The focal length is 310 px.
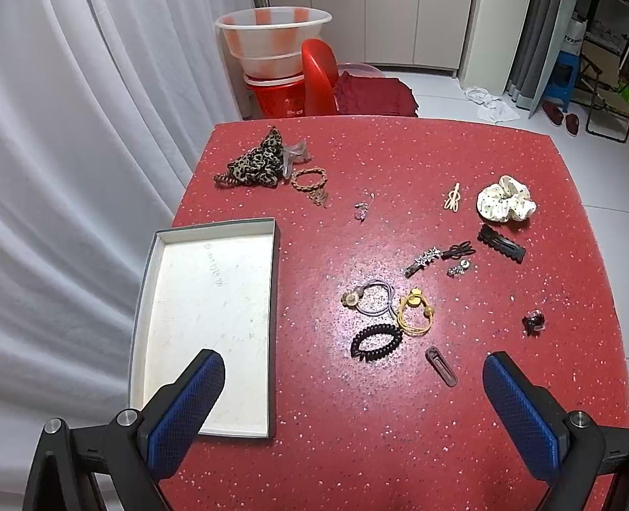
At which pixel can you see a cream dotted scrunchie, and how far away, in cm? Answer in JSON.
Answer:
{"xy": [505, 198], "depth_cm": 41.7}

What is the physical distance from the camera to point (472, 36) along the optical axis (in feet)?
3.870

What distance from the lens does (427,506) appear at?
250 millimetres

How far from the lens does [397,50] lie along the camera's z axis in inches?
56.78

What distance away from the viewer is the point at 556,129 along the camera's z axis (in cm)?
125.9

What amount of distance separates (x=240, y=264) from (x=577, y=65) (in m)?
2.083

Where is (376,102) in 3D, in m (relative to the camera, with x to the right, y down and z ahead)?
(0.204, -0.538, 0.972)

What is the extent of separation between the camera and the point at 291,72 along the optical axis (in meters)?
1.081

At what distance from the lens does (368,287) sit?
39.5 cm

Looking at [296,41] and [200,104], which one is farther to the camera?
[296,41]

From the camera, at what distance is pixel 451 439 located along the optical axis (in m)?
0.287

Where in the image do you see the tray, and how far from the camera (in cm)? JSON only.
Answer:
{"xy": [209, 312], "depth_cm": 40.3}

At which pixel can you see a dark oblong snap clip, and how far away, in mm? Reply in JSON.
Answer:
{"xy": [440, 365], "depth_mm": 331}

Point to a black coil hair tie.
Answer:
(375, 342)

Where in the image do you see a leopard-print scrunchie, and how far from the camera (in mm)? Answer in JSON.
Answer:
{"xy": [257, 162], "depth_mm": 496}

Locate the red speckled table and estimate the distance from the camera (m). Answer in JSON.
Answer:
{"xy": [398, 447], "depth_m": 0.293}

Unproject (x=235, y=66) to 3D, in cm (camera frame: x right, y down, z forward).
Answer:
(-36.4, -81.1, 112.8)

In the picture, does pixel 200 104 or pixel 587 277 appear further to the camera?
pixel 200 104

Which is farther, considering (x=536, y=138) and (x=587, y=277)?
(x=536, y=138)

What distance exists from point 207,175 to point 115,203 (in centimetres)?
22.6

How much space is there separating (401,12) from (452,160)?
1357mm

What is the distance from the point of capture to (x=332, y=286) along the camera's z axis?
0.401 metres

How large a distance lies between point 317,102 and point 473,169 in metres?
0.577
